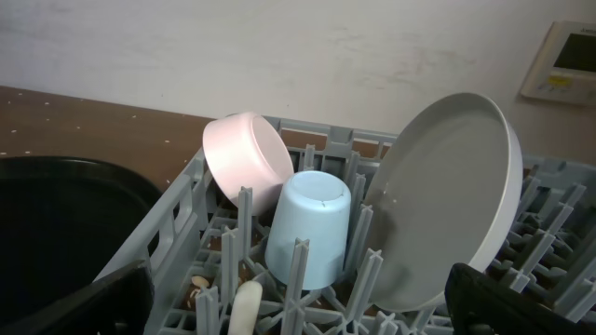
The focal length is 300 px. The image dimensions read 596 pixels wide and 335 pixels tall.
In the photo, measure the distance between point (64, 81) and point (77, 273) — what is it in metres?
0.54

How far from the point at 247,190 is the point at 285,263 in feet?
0.23

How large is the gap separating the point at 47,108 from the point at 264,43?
1.433 ft

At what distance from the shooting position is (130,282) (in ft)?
0.27

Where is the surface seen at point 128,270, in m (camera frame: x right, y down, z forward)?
(-0.046, 0.029, 0.083)

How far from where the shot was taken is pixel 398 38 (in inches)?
20.64

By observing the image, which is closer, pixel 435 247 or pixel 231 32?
pixel 435 247

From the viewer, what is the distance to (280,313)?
0.810ft

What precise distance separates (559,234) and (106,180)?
577 millimetres

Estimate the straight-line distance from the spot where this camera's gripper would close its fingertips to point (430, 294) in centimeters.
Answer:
15.0

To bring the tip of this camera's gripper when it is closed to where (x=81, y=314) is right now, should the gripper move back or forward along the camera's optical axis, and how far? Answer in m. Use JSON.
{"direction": "back", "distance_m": 0.030}

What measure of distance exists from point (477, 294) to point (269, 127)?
0.890 feet

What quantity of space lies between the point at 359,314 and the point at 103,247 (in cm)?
25.3

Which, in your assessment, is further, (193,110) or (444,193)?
(193,110)

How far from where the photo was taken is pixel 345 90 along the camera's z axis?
57.9cm

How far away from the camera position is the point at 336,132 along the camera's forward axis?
395 mm

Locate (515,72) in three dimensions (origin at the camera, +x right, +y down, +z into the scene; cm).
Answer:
(38.8, -16.8, 52.8)

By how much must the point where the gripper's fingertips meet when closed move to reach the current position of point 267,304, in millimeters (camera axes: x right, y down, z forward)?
(-23, 79, 155)

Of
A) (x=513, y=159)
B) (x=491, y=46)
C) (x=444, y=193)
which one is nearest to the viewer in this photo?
(x=513, y=159)

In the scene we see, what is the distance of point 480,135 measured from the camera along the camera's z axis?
209 millimetres

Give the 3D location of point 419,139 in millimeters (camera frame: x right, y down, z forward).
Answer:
(119, -27, 290)

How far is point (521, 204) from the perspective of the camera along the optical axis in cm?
41.9

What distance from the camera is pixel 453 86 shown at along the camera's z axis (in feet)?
1.81

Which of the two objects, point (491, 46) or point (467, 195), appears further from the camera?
point (491, 46)

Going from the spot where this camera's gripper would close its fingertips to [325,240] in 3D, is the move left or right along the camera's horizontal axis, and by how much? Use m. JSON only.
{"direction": "right", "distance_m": 0.024}

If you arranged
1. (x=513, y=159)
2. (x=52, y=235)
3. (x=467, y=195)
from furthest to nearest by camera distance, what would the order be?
(x=52, y=235)
(x=467, y=195)
(x=513, y=159)

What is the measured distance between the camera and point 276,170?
0.989 ft
